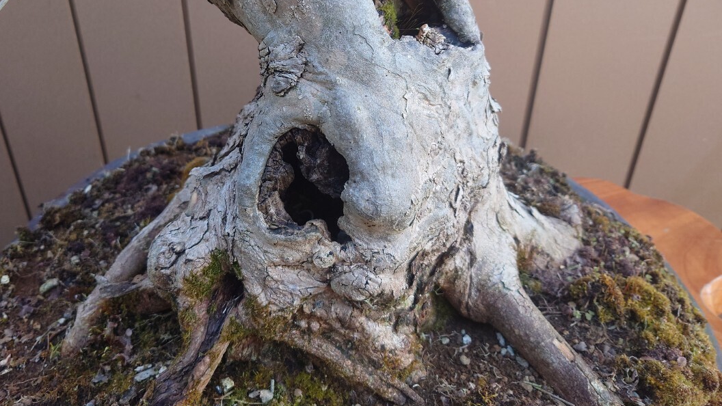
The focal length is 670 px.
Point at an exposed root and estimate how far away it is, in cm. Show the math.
Location: (115, 281)
Endpoints: (62, 352), (176, 199)
Apparent span = sqrt((176 - 62)**2 + (352 - 199)**2) = 191 px
Physical span ~ 10.6 cm
Distance from the camera = focal length * physical span / apparent span = 670 * 10.6 / 191 = 37.2 cm
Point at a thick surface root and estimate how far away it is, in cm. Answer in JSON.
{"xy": [197, 348], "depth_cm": 32.7}
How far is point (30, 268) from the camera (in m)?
0.410
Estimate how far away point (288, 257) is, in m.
0.312
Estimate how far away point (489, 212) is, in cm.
35.9
